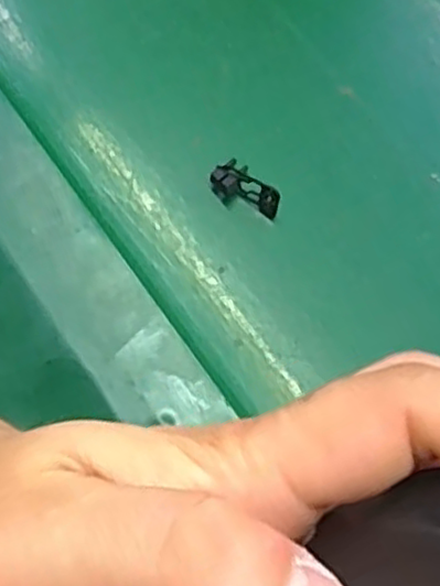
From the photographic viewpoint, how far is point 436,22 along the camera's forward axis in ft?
1.539

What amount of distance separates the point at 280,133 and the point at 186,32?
9.2cm

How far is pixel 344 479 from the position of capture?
14.6 cm

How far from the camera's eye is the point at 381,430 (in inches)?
5.60

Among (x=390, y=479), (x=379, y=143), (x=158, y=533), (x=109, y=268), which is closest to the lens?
(x=158, y=533)

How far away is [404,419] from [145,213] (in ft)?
0.961

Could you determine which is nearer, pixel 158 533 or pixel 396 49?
pixel 158 533

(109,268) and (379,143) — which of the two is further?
(379,143)

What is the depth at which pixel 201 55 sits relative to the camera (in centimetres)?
45.6

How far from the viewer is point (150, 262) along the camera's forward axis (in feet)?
1.326

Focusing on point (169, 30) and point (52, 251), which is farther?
point (169, 30)

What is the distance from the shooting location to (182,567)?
0.124 meters

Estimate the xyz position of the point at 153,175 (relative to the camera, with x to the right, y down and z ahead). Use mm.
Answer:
(-39, -69, 426)

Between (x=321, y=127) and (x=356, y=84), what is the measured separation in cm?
3.9

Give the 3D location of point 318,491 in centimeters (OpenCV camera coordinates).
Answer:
(1.9, 3.9, 14.7)

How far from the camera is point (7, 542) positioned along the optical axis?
137 mm

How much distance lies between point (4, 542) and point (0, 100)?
34.9cm

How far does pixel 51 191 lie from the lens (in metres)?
0.409

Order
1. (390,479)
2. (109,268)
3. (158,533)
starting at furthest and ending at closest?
(109,268) > (390,479) > (158,533)

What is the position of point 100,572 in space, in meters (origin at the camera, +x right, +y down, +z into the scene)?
(-0.020, 0.047, 0.128)

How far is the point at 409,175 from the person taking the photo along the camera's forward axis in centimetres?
43.5

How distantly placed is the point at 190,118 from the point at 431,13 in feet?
0.588

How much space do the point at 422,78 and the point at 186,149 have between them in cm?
15.7
